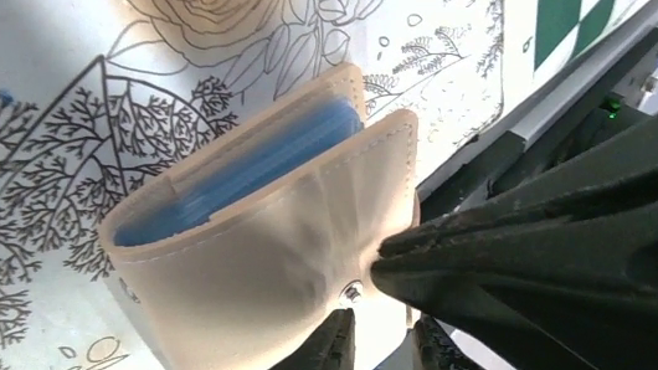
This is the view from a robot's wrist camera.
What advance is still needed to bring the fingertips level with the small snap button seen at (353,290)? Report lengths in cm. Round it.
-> 1 cm
